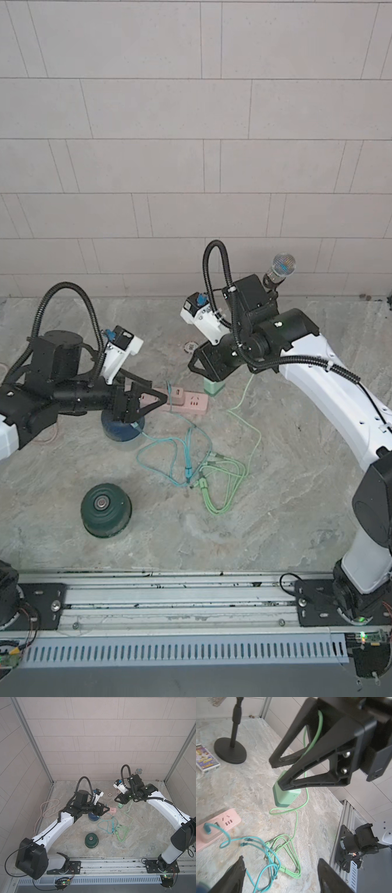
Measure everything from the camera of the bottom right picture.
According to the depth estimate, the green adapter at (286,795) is sixteen centimetres from the camera.
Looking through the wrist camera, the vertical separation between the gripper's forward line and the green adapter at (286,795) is two centimetres up.
